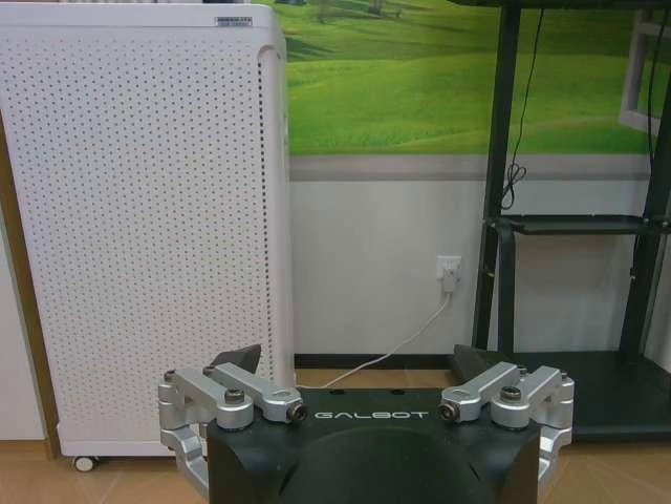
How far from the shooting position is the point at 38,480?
1010 mm

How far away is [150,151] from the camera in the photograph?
836 millimetres

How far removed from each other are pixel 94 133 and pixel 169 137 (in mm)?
151

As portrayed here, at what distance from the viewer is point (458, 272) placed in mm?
1438

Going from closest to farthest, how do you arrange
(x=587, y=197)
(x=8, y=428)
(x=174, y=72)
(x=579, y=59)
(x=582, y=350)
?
(x=174, y=72) → (x=8, y=428) → (x=579, y=59) → (x=587, y=197) → (x=582, y=350)

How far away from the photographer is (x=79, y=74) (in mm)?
796

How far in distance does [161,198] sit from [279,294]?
0.32 m

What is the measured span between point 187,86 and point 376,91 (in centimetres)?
67.1

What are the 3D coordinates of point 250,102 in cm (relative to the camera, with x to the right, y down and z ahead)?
(-17.3, -30.6, 81.2)

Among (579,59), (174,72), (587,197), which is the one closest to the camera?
(174,72)

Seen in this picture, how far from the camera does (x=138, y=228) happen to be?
2.876 ft

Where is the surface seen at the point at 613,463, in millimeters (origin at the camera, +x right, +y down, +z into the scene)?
(722, 538, 1068)

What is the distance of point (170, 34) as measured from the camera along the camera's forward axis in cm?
77.9

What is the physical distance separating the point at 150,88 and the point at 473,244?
3.520 feet

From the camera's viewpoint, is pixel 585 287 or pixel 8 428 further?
pixel 585 287

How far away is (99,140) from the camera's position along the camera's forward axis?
829 mm

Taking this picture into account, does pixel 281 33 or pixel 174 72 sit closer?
pixel 174 72

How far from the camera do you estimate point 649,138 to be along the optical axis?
4.234 feet

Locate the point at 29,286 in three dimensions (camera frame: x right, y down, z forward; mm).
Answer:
(-724, 67, 960)

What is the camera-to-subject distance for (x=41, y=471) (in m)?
1.04

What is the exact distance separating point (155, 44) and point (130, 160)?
22.9 centimetres

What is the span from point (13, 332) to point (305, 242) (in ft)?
2.73

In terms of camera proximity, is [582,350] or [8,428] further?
[582,350]
